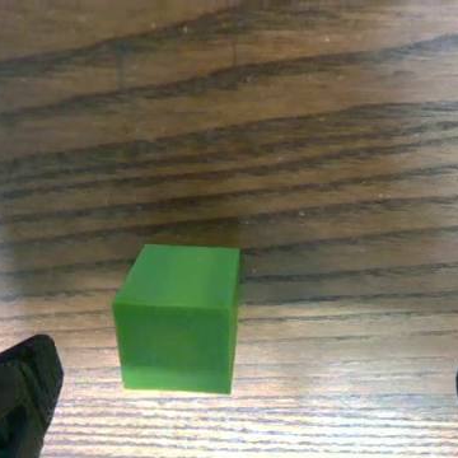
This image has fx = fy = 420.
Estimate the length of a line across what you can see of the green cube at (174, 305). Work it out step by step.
Physical size ≈ 3.5 cm
Opposite edges: (172, 390), (177, 245)
Size in pixels = √((177 − 172)² + (390 − 245)²) = 145 px
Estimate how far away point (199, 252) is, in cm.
10.7
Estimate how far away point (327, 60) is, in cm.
9.0
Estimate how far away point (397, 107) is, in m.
0.09
